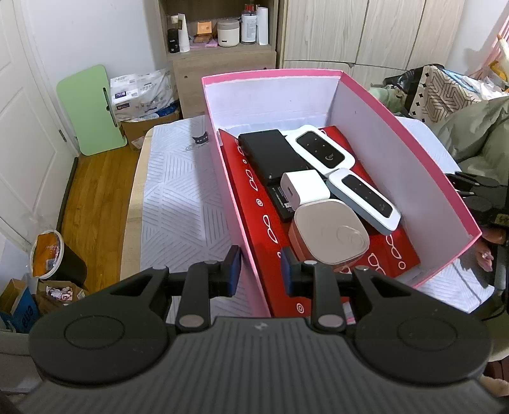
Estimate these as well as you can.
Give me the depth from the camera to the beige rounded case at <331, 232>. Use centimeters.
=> 22.4 cm
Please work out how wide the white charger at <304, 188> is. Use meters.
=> 0.047 m
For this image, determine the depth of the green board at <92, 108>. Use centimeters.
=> 109.6 cm
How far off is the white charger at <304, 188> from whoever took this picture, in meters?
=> 0.255 m
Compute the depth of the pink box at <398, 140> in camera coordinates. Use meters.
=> 0.238 m
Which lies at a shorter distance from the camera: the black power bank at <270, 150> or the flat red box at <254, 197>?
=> the flat red box
